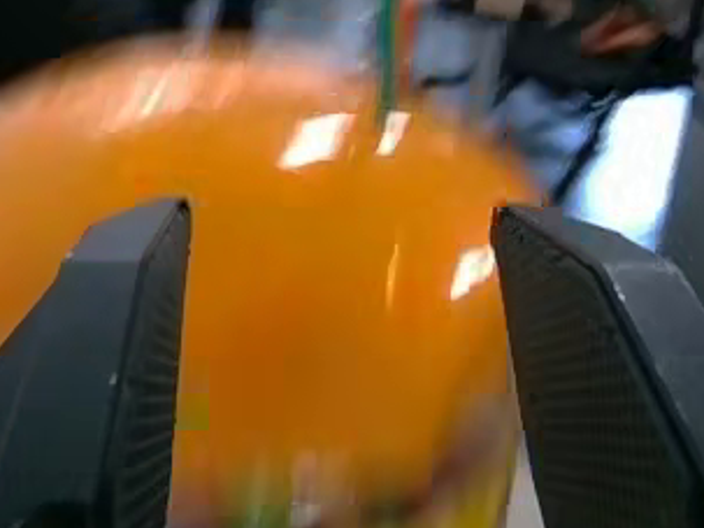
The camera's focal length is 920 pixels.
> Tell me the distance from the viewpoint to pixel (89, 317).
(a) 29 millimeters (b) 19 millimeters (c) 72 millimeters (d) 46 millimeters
(c)
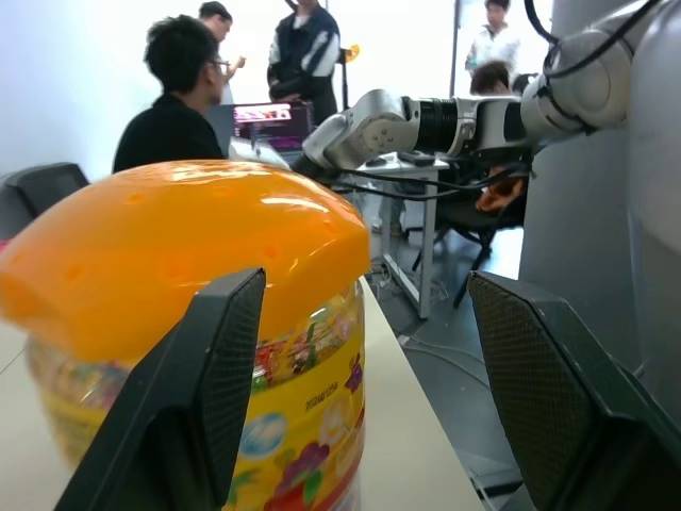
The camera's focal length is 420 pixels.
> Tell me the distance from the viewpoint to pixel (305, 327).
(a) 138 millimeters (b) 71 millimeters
(a)
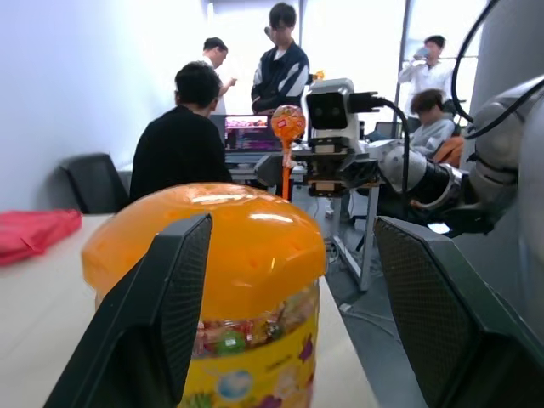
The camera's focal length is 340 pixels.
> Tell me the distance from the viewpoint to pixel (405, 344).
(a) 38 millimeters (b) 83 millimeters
(b)
